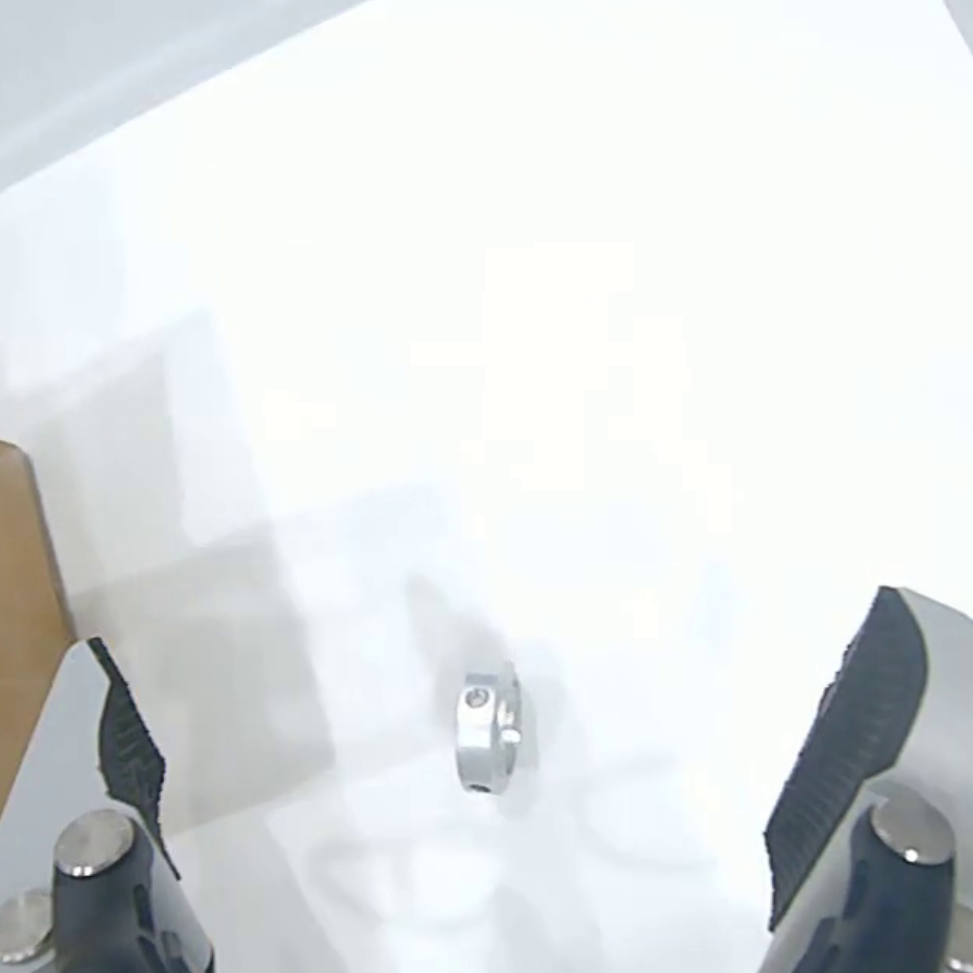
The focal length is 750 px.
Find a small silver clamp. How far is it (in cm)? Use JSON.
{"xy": [490, 701], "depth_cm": 26.1}
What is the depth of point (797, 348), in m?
0.296
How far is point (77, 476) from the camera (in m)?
0.352
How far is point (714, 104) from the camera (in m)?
0.312
